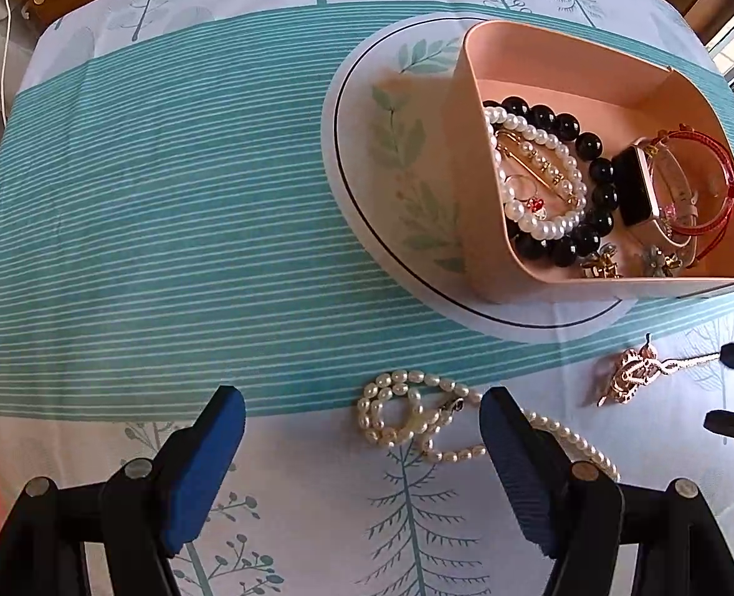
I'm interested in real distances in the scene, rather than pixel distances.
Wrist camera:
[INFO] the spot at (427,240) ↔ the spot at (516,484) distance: 10.8cm
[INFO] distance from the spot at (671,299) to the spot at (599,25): 22.4cm
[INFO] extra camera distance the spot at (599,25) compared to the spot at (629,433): 5.3cm
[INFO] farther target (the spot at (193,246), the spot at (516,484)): the spot at (193,246)
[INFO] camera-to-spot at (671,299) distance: 16.8cm
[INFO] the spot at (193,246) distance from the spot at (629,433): 23.1cm
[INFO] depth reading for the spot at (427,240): 16.4cm
